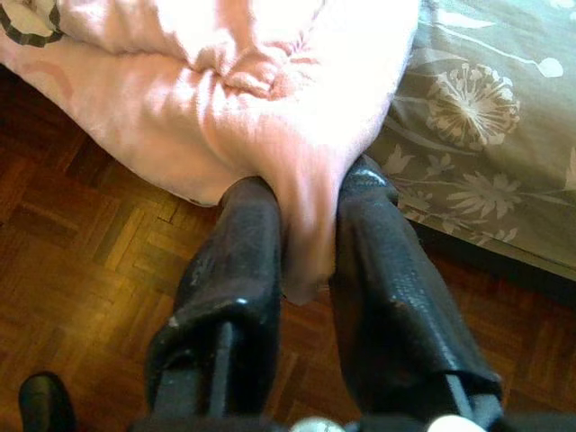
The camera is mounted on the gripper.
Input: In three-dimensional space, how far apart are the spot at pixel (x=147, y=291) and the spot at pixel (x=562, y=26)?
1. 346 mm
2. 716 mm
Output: 2. 716 mm
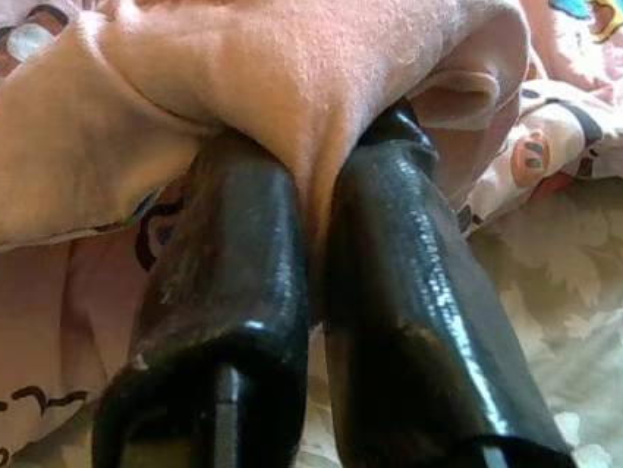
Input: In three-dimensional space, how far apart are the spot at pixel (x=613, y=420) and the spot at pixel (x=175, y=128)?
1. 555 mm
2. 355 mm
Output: 2. 355 mm
